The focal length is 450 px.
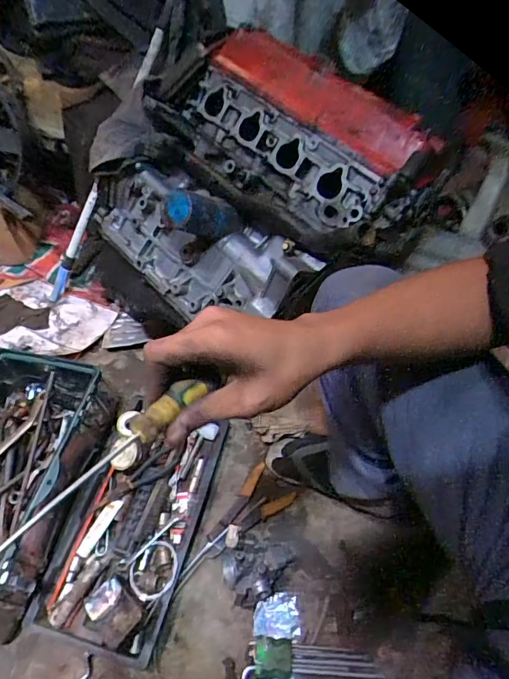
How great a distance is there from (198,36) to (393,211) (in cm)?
60.0

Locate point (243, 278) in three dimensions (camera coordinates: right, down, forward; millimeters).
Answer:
(-19, -103, 757)

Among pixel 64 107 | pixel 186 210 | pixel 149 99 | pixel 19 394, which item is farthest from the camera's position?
pixel 64 107

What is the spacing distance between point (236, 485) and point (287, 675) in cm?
29.8

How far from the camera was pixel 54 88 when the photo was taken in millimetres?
1025

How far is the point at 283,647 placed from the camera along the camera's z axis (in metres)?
0.69

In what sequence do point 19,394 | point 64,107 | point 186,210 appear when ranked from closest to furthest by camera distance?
point 186,210, point 19,394, point 64,107

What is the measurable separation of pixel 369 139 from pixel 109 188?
537mm

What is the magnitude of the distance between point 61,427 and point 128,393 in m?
0.15

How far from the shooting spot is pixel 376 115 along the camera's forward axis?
27.06 inches

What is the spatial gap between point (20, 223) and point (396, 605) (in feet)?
3.93

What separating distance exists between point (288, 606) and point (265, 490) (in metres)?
0.19

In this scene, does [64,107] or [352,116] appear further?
[64,107]

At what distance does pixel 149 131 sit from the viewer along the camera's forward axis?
0.79 metres

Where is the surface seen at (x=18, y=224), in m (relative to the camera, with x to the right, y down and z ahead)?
(-0.611, -0.297, 1.162)

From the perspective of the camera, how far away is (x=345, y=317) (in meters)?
0.37

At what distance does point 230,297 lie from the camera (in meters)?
0.77

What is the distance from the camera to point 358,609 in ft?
2.40

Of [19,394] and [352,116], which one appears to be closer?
[352,116]

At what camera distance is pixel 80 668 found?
2.300ft

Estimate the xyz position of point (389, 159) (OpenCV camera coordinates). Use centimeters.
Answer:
(19.9, -26.6, 66.4)

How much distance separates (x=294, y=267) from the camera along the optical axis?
26.20 inches

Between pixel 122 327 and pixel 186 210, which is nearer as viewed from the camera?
pixel 186 210
